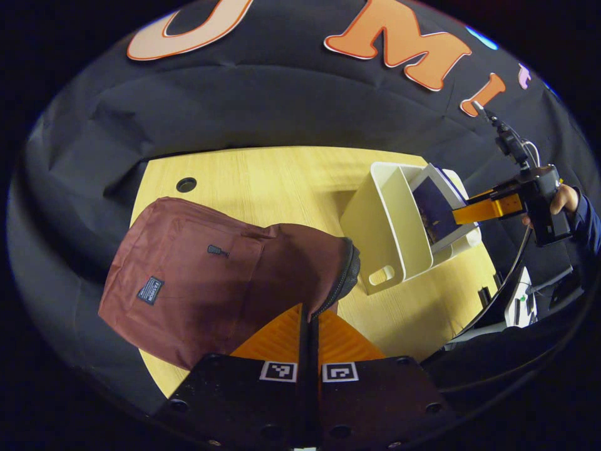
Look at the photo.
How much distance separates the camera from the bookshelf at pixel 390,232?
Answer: Somewhere near 323 mm.
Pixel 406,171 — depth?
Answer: Somewhere near 405 mm.
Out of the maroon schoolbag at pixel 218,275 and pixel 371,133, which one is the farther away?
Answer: Pixel 371,133 is farther.
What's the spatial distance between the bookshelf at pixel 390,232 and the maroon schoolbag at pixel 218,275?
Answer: Looks like 306 mm.
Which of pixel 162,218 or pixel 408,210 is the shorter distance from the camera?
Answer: Pixel 162,218 is nearer the lens.
